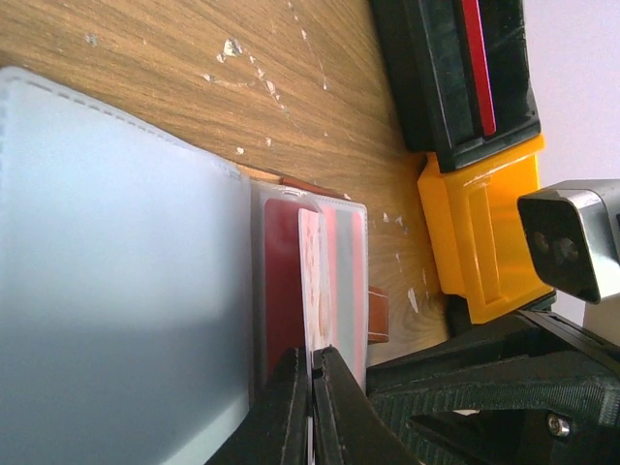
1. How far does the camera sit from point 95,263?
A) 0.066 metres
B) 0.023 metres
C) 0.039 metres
A) 0.066 metres
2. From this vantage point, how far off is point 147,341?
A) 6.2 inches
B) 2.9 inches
B) 2.9 inches
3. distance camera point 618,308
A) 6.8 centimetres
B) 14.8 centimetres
B) 14.8 centimetres
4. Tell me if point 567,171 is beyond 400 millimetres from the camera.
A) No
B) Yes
B) Yes
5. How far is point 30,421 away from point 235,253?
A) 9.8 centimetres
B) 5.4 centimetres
B) 5.4 centimetres
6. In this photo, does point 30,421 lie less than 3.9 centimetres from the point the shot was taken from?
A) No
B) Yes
A) No
